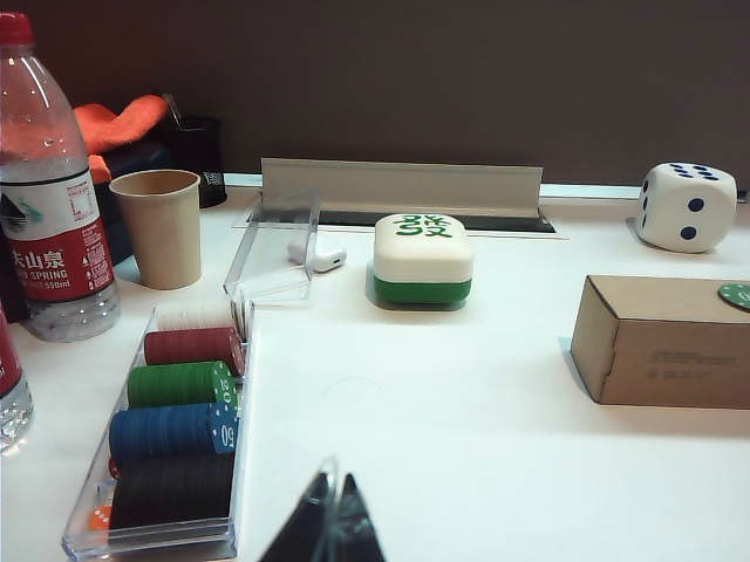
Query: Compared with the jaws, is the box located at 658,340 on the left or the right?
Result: Right
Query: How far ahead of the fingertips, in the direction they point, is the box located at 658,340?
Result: ~21.8 centimetres
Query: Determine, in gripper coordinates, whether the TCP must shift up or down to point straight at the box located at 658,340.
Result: Down
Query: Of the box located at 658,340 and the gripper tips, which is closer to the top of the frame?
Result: The box located at 658,340
